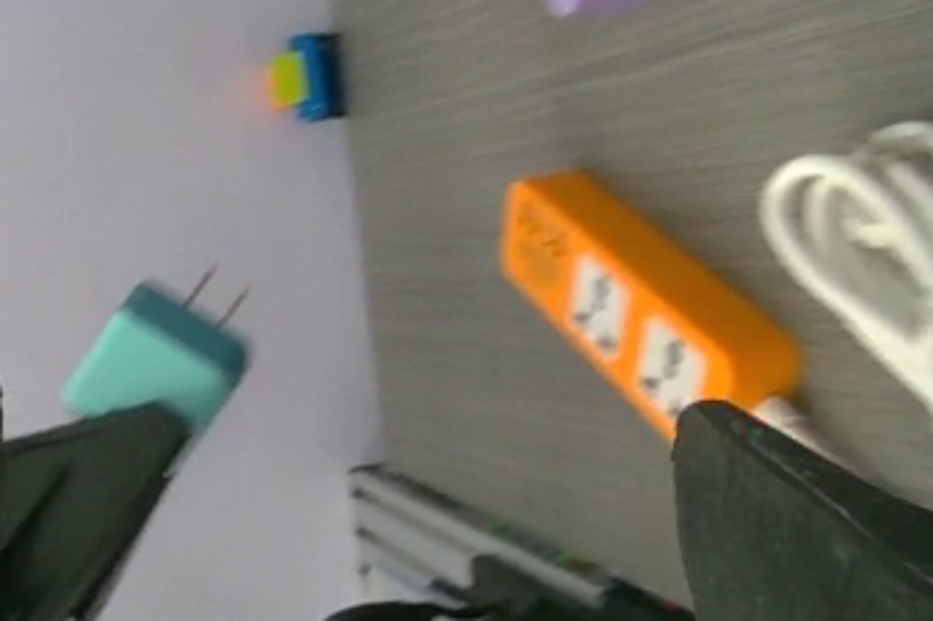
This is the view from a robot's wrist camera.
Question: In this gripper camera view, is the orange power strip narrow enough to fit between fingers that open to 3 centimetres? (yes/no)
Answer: No.

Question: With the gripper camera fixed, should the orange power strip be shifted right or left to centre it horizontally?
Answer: left

